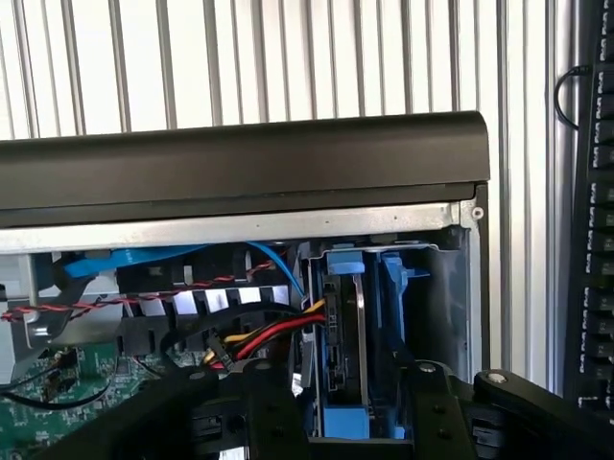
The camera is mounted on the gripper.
Prompt: Of the spot at (244, 105) and the disk at (347, 334), which sits deeper in the scene?
Response: The spot at (244, 105)

Prompt: Looking at this photo, what's the depth of the spot at (267, 367)? Answer in inches. Roughly is fine.
Response: 4 inches

Prompt: what is the distance from camera to the spot at (162, 33) minus the distance to the spot at (236, 331)
Answer in inches. Roughly is fine.
Response: 3 inches

Prompt: Distance of the spot at (536, 69) relative to the spot at (162, 33)? Answer in inches. Roughly is fine.
Response: 13 inches

Prompt: Say the depth of the spot at (536, 69). Answer in inches. Roughly is fine.
Response: 12 inches

Prompt: Give me the range from the camera to the spot at (543, 307). Answer in inches. Roughly is fine.
Response: 13 inches

Prompt: depth of the spot at (337, 311)
Answer in inches. Roughly is fine.
Response: 7 inches

